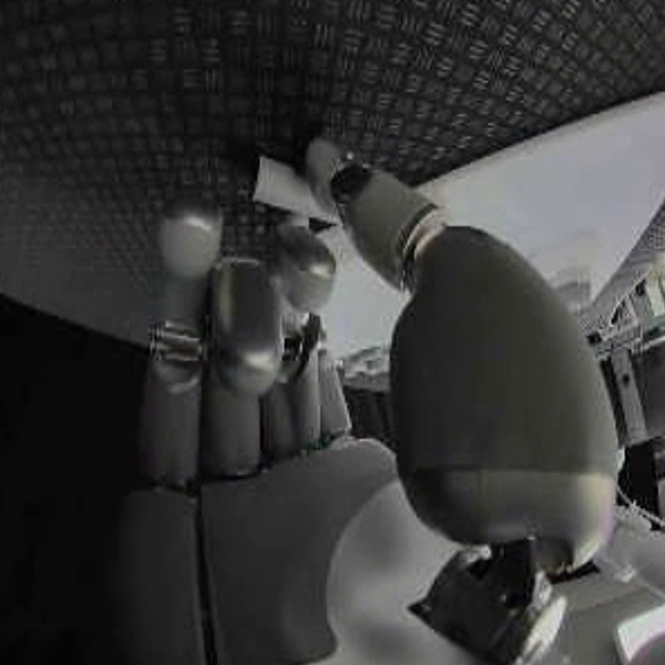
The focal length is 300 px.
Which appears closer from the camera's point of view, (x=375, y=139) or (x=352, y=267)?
(x=375, y=139)

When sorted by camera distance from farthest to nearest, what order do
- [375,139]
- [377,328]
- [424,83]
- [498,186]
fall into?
[377,328], [498,186], [375,139], [424,83]

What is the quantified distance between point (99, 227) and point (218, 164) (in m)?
0.085

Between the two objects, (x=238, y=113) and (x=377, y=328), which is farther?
(x=377, y=328)

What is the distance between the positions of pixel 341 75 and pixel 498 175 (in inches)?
3.40

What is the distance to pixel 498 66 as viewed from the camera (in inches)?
3.01

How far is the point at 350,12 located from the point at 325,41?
11mm

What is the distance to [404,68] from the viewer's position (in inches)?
3.14

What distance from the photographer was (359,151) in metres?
0.111

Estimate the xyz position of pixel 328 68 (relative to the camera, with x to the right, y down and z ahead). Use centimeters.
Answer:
(-0.2, -6.6, 8.0)

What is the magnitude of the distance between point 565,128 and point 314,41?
0.112 metres

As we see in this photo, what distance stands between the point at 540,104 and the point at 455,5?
0.186ft

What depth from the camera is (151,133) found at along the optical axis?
0.092 m

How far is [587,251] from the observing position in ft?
0.587

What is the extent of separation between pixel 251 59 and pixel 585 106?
0.451 feet

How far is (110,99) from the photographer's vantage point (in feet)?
0.250

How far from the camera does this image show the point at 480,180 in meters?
0.123

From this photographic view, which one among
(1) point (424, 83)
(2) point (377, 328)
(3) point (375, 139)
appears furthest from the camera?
(2) point (377, 328)

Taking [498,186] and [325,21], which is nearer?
[325,21]

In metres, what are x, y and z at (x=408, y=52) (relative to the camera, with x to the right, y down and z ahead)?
(0.023, -0.070, 0.075)

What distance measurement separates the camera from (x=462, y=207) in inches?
5.54

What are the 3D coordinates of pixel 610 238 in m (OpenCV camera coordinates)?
(0.229, -0.053, 0.177)

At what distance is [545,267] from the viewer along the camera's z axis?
192mm
